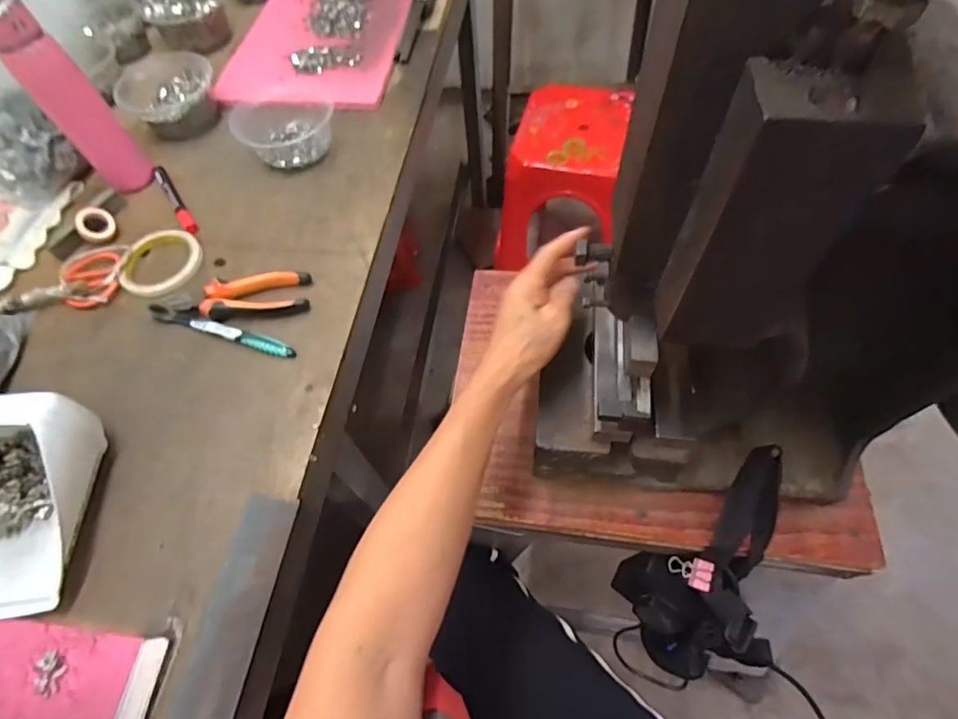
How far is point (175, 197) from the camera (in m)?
0.66
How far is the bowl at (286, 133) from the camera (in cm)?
69.4
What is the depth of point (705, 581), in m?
0.45
